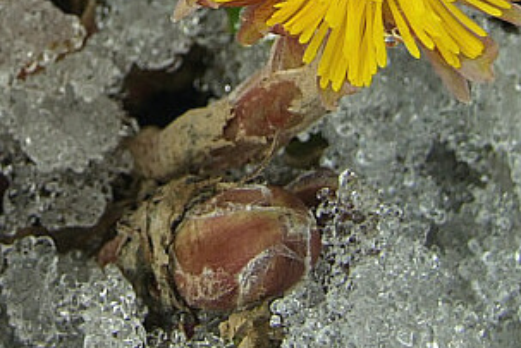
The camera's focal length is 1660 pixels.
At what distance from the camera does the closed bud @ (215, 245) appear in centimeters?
13.0
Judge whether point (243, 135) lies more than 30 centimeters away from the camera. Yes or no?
no
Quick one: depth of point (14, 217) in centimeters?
15.0
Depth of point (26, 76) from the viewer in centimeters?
15.2
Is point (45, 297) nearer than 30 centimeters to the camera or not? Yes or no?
yes
